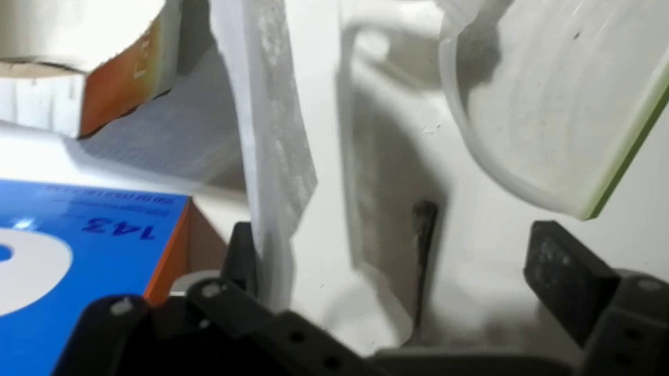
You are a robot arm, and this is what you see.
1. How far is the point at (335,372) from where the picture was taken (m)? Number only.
0.084
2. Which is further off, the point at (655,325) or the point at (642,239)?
point at (642,239)
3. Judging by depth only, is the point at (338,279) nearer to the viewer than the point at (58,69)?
No.
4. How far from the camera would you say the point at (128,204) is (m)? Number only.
0.326
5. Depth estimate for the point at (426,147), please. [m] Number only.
0.356
